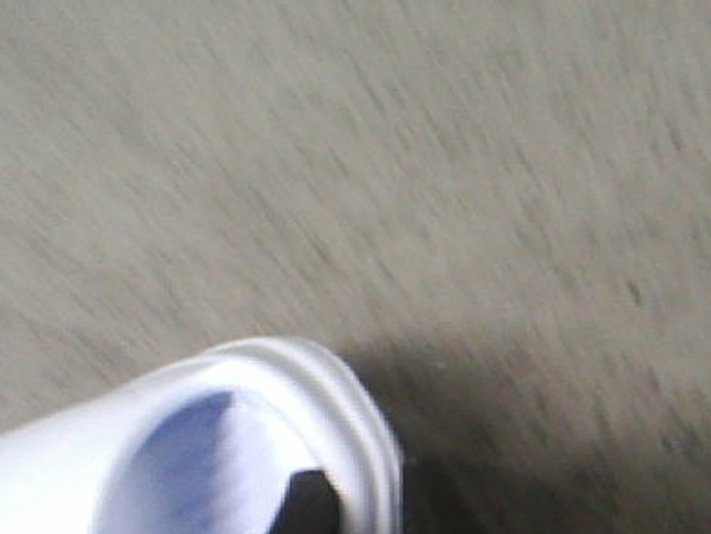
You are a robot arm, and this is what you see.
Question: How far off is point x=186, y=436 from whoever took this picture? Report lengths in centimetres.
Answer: About 16.4 cm from the camera.

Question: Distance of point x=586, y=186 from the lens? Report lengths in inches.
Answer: Looks like 8.3 in.

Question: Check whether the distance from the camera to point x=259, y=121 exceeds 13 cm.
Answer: Yes

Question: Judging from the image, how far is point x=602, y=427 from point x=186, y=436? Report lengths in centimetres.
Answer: Around 8.4 cm, point to point.

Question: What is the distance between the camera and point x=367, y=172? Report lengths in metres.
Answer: The depth is 0.257 m.

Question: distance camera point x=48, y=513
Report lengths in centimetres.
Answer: About 17.0 cm.

